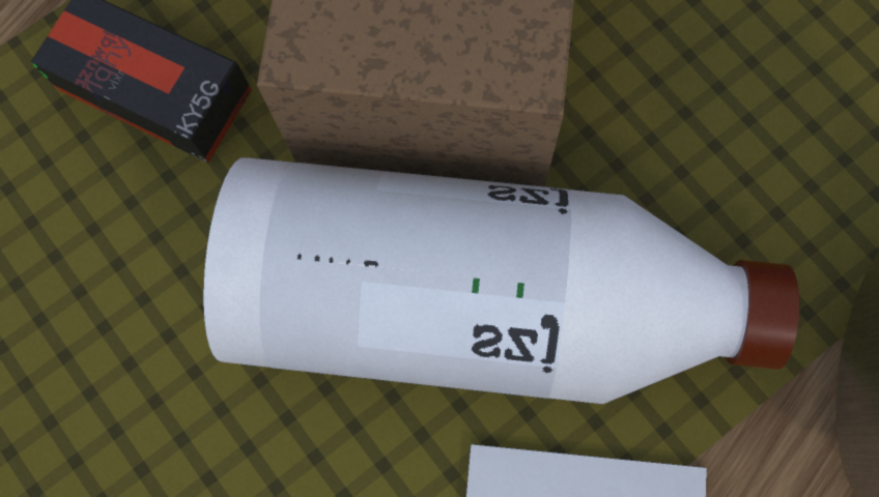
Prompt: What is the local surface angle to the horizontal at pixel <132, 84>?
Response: 0°

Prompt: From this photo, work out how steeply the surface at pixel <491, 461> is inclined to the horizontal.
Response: 0°

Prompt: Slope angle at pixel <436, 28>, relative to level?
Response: 0°

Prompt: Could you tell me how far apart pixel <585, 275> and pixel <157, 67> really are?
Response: 15.4 cm

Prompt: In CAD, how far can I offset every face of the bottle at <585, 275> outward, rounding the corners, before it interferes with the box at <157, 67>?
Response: 2.4 cm

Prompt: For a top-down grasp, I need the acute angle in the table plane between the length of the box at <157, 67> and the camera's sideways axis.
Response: 27°

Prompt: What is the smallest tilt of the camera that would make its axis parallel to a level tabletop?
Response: 75°

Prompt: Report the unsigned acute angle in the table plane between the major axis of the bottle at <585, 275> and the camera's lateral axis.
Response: 6°

